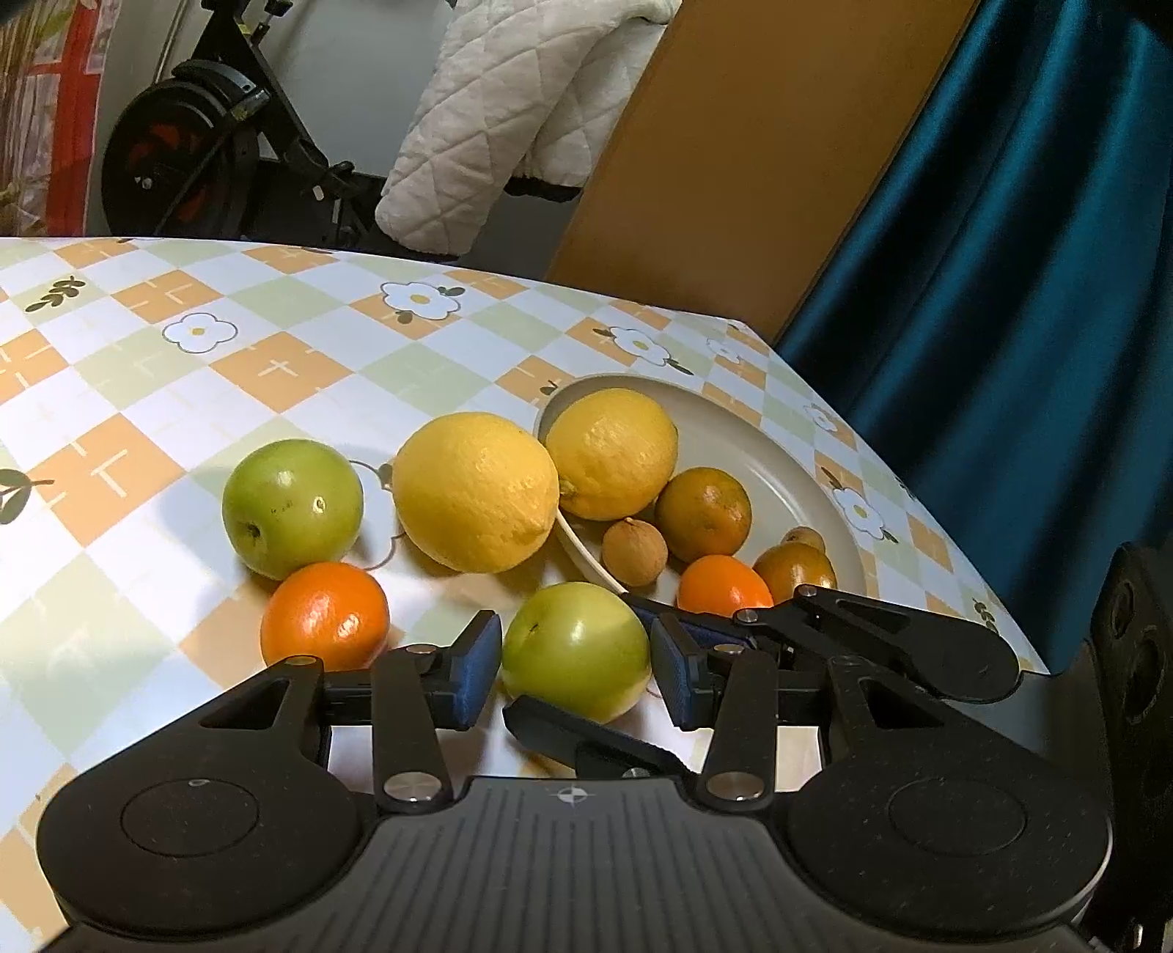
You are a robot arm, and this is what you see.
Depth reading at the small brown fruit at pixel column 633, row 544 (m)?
0.213
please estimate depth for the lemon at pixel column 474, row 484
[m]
0.168
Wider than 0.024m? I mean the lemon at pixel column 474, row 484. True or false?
true
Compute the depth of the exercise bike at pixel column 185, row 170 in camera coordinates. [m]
0.719
